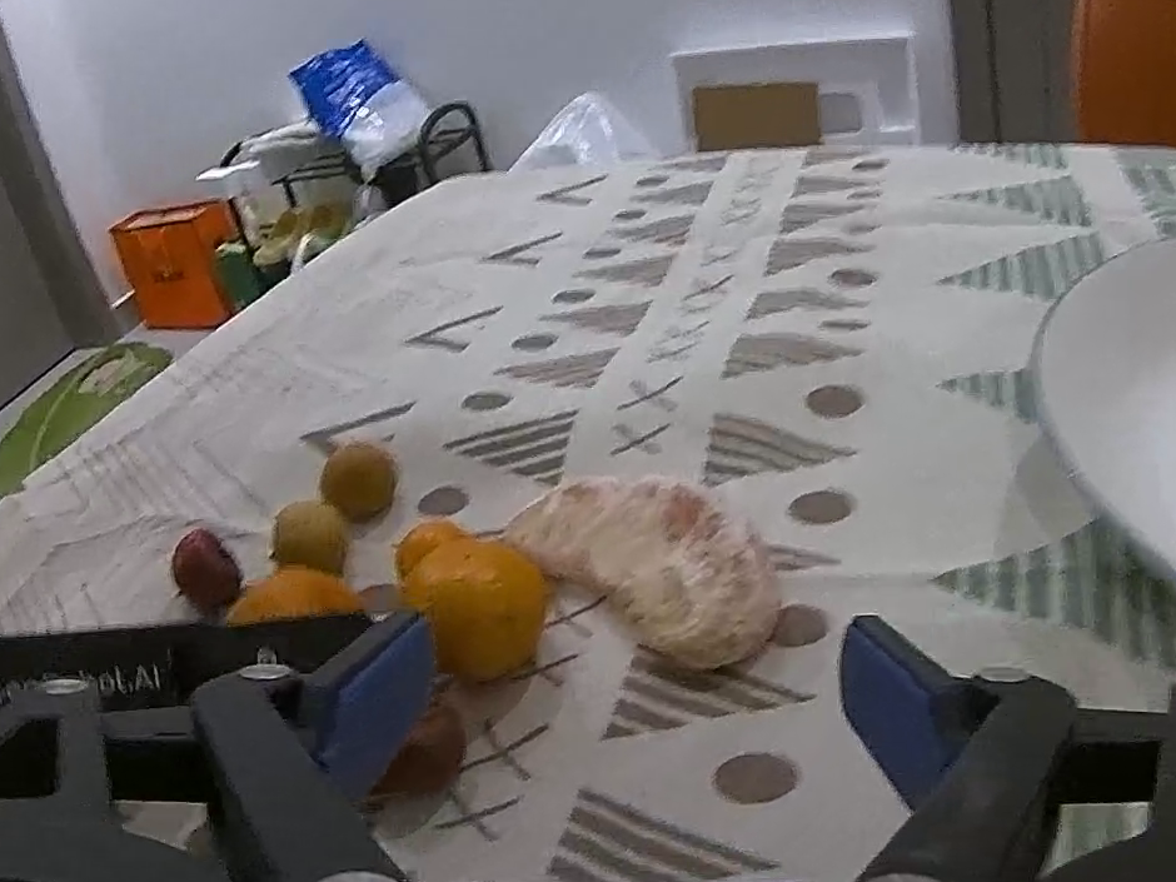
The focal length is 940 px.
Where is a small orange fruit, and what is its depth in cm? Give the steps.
Pixel: (484, 597)
Edges: (449, 539), (516, 669)
Size in pixels = sqrt((516 - 449)^2 + (669 - 539)^2) = 146 px
Actual size ≈ 3.8 cm
Distance = focal length * actual size / size in pixels = 940 * 3.8 / 146 = 24.5 cm
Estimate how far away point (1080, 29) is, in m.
0.577
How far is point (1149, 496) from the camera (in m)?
0.228
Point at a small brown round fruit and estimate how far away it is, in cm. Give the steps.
Pixel: (359, 478)
Edges: (357, 443), (357, 522)
Size in pixels = 522 - 443 = 79 px
Actual size ≈ 2.7 cm
Distance = focal length * actual size / size in pixels = 940 * 2.7 / 79 = 32.1 cm
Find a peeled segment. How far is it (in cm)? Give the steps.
Pixel: (686, 574)
Edges: (617, 611), (705, 491)
Size in pixels = sqrt((705 - 617)^2 + (611 - 491)^2) = 149 px
Actual size ≈ 4.0 cm
Distance = focal length * actual size / size in pixels = 940 * 4.0 / 149 = 25.2 cm
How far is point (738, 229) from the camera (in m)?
0.444
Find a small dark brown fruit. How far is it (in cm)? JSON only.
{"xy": [207, 574], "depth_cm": 27.5}
